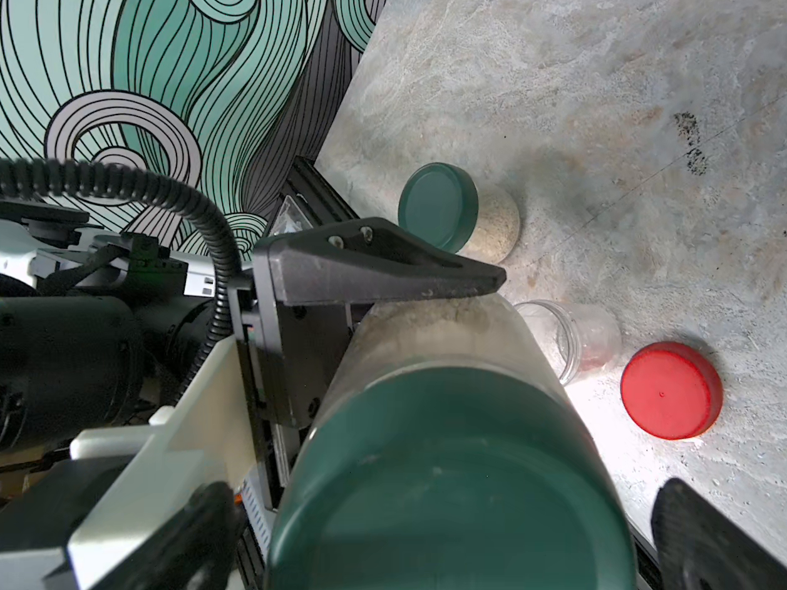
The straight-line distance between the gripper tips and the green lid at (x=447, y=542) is 0.018 meters.
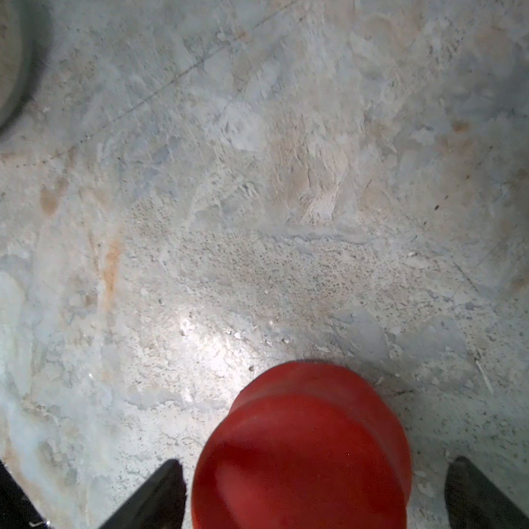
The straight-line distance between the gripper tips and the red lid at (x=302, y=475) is 0.014 meters.
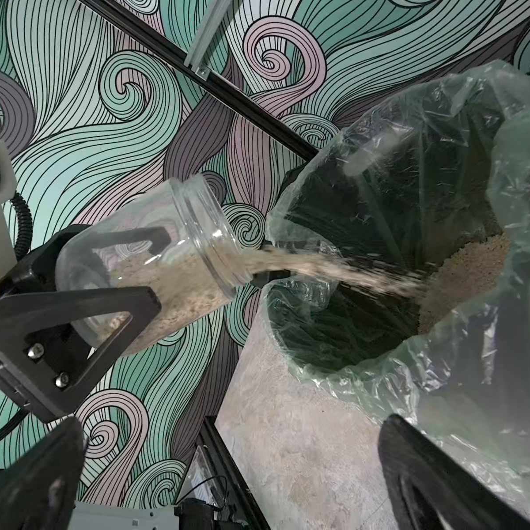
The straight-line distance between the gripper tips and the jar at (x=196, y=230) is 0.094 meters.
